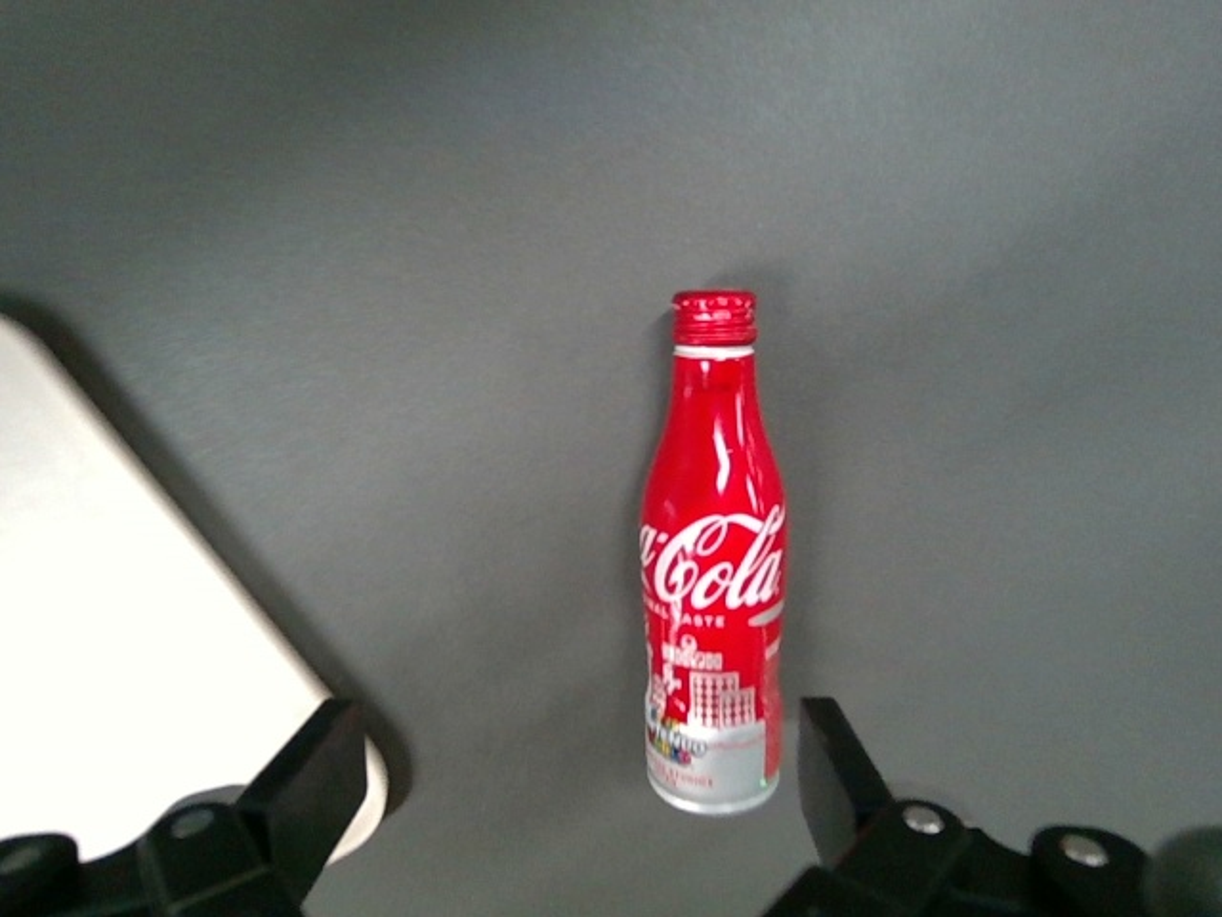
Query: Give your best guess for how wide the bottle @ (715, 530) is. Use millimetres.
Result: From the image, the width of the bottle @ (715, 530) is estimated at 49 millimeters.
Query: Please tell me how long the bottle @ (715, 530) is. Use millimetres.
Result: The overall length of the bottle @ (715, 530) works out to 181 millimeters.
Query: What's the camera's distance to the bottle @ (715, 530) in millimetres?
Result: The distance between the lens and the bottle @ (715, 530) is 235 millimeters.
